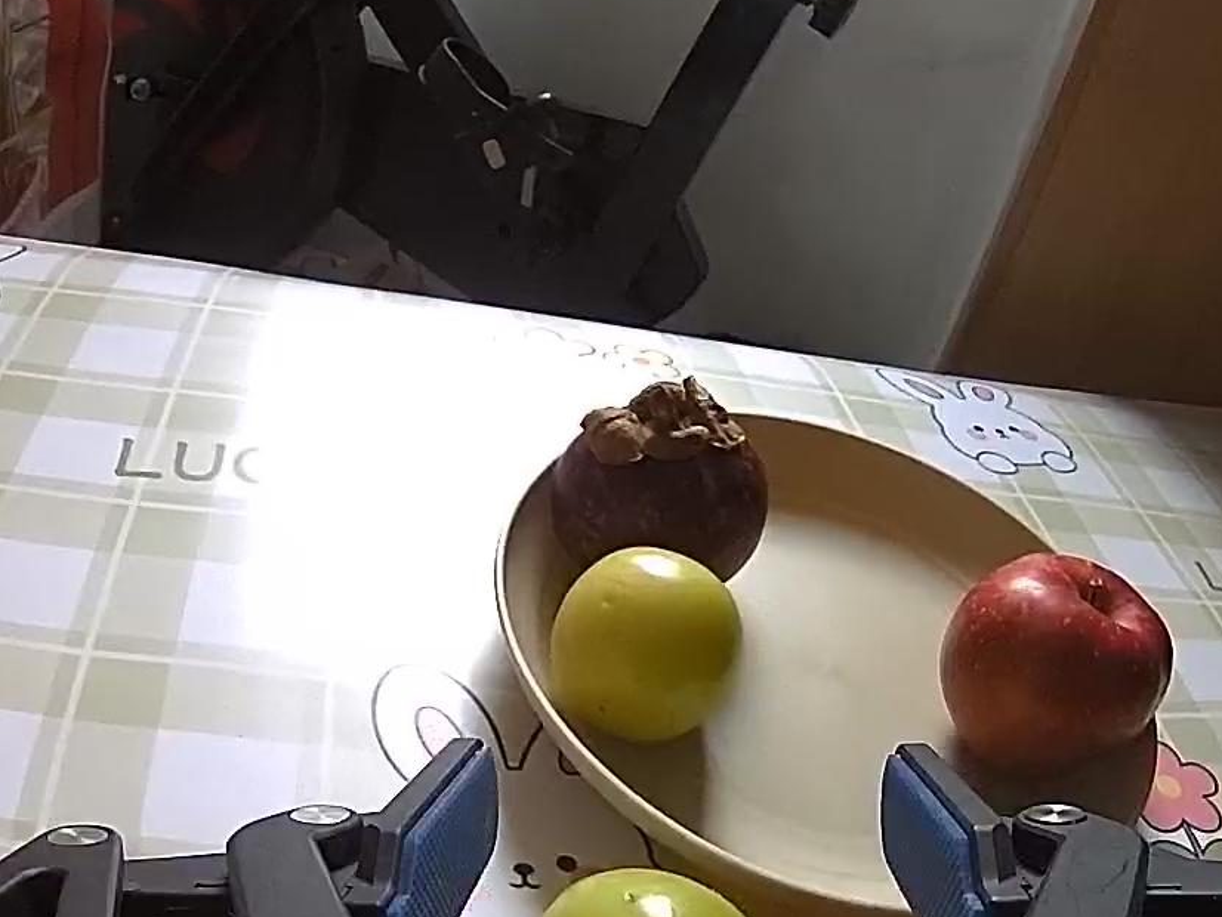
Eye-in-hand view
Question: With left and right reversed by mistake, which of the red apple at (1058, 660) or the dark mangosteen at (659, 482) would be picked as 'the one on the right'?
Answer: The dark mangosteen.

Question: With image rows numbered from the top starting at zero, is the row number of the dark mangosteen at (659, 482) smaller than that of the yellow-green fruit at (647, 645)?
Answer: Yes.

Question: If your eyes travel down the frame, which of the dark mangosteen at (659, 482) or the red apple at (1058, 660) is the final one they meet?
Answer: The red apple.

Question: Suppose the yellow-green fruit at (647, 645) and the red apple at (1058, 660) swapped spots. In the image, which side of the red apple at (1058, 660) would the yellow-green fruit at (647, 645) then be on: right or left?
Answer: Right.

